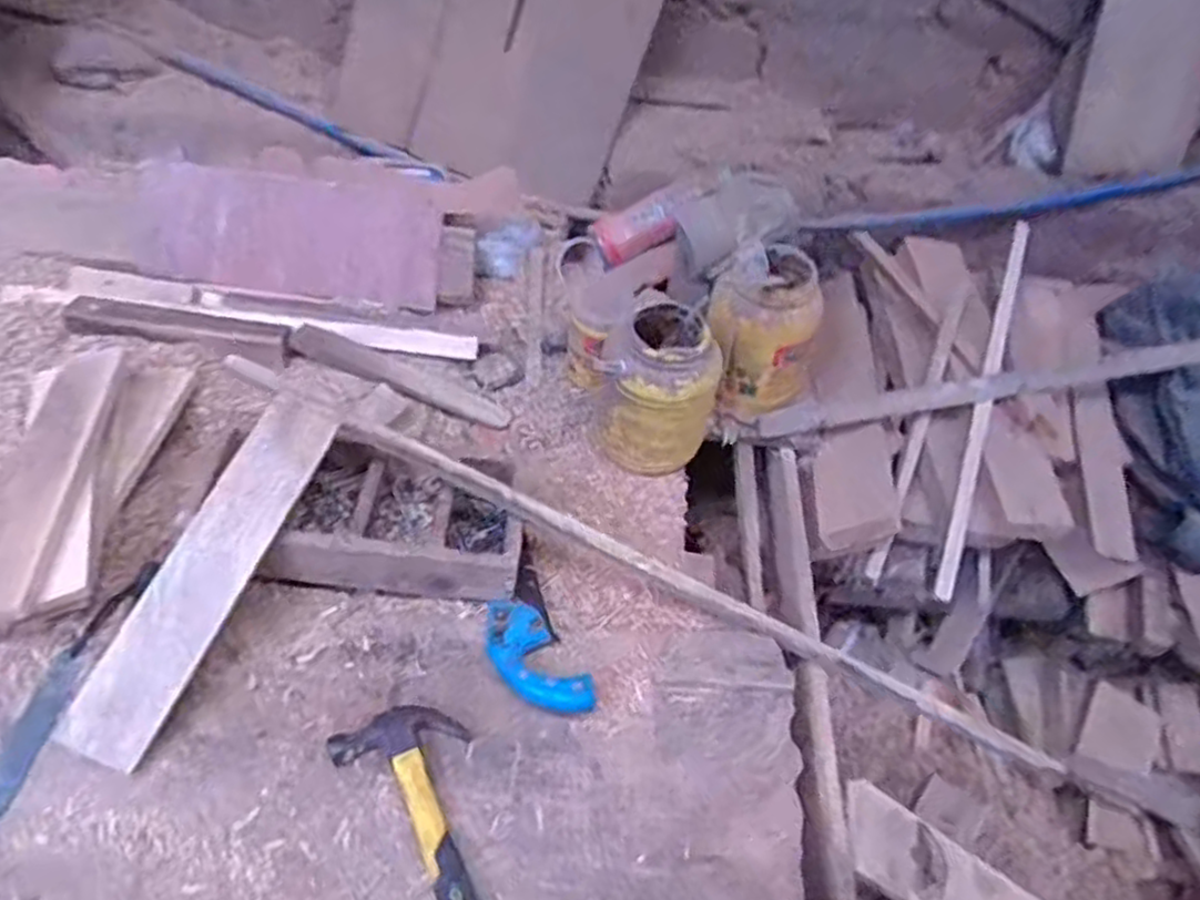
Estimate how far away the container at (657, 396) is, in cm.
110.7
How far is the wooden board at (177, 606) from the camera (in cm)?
84.1
